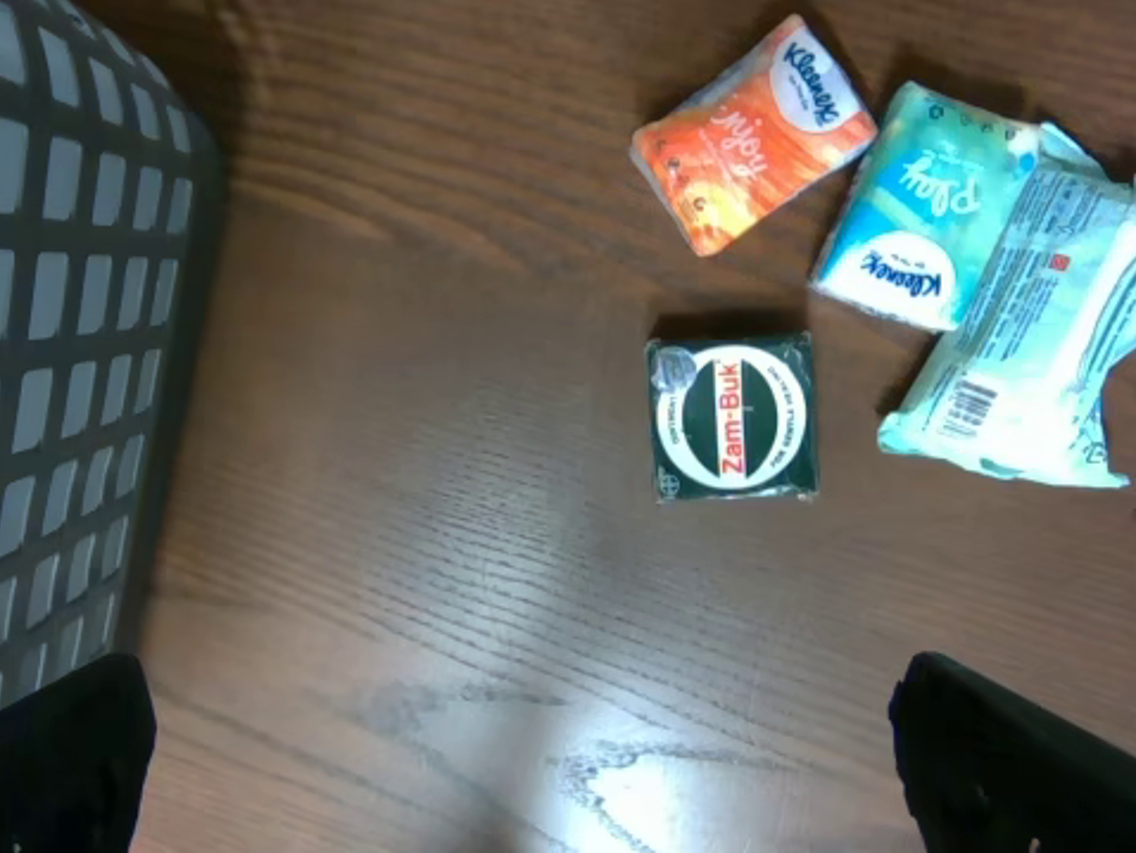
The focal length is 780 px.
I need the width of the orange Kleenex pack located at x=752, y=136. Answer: ~49 mm.
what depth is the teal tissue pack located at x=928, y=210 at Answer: ~267 mm.
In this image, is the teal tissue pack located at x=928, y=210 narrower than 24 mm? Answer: No.
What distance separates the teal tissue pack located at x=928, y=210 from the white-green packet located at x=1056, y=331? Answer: ~59 mm.
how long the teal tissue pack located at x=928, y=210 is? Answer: ~75 mm.
